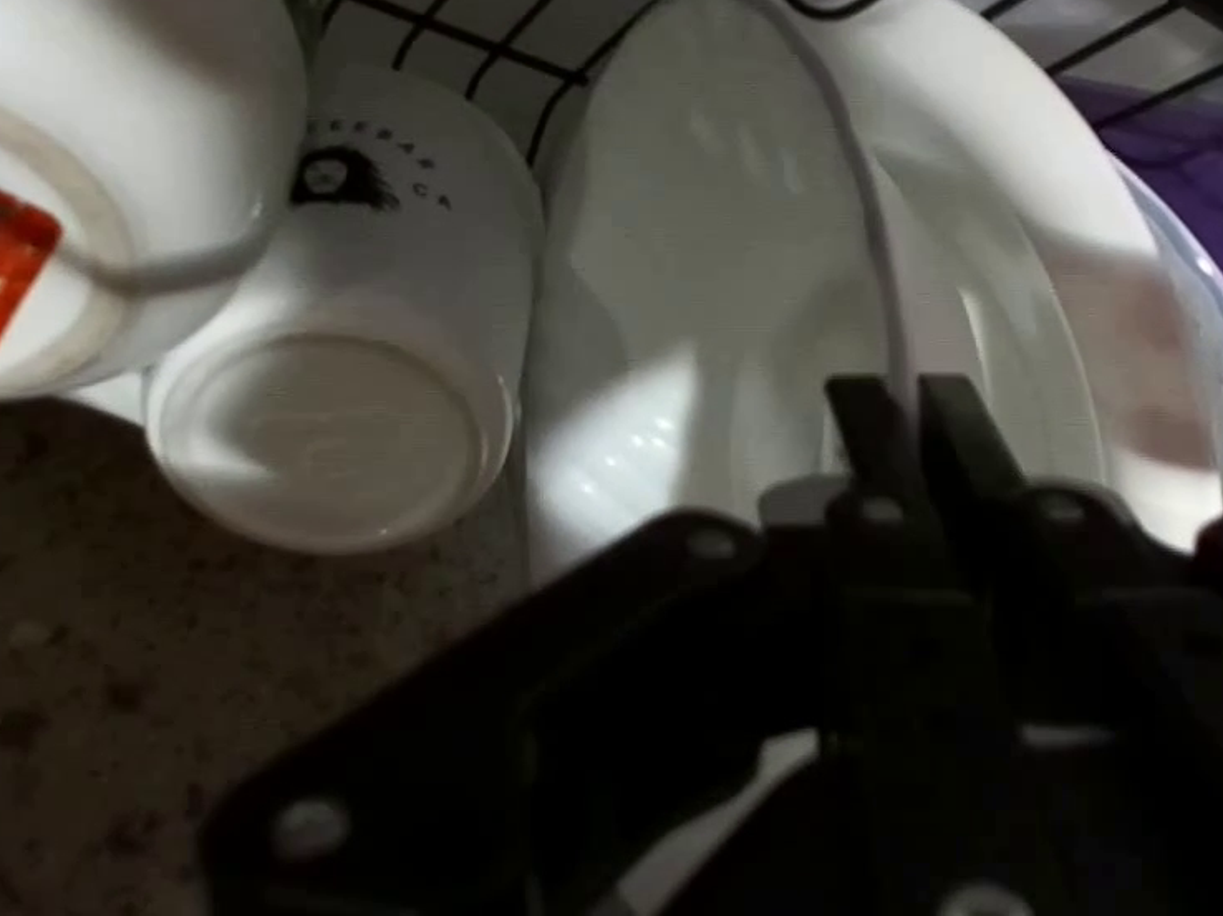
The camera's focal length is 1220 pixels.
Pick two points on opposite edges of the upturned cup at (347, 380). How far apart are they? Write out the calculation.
Physical size ≈ 11.7 cm
Edge pixels: (248, 537), (504, 134)
Size in the image = √((504 - 248)² + (537 - 134)²) = 477 px
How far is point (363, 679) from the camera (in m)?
0.363
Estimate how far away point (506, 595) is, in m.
0.395
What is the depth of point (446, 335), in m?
0.259
